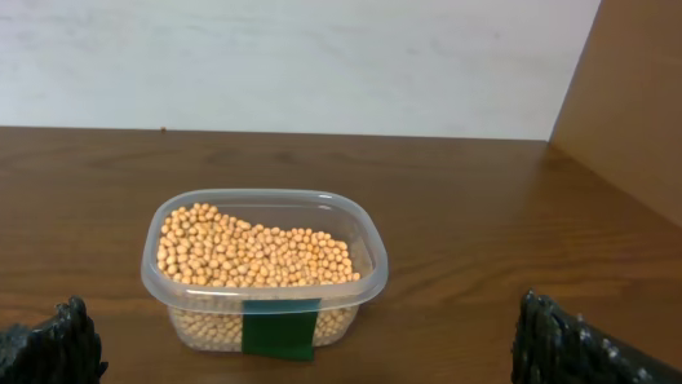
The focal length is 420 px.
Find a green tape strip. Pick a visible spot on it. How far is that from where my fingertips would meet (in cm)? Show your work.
Where the fingertips would meet: pixel (296, 348), depth ≈ 9.5 cm
Green tape strip: pixel (277, 332), depth ≈ 26.7 cm
Ahead = object depth - fingertip depth = 26.7 - 9.5 = 17.2 cm
Right of the fingertips ≈ -1.3 cm
Down from the fingertips ≈ 5.3 cm
Straight-line distance = √(ahead² + right² + down²) = √(17.2² + (-1.3)² + 5.3²) = 18.0 cm
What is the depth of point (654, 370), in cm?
6.0
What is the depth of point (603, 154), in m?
0.600
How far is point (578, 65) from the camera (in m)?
0.645
